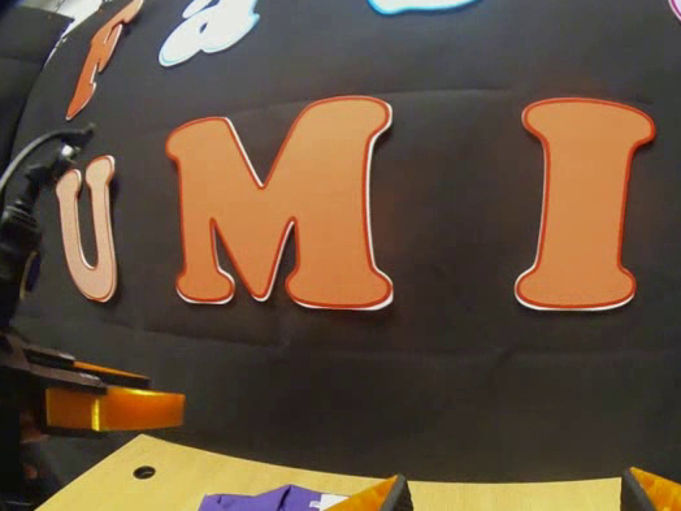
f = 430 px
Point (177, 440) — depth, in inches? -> 30.9 in
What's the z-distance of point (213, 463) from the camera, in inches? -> 29.0 in
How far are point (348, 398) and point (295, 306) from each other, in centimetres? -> 18.0 cm
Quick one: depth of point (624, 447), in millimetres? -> 478 mm
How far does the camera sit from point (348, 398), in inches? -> 23.6 in
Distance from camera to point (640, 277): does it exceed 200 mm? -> Yes
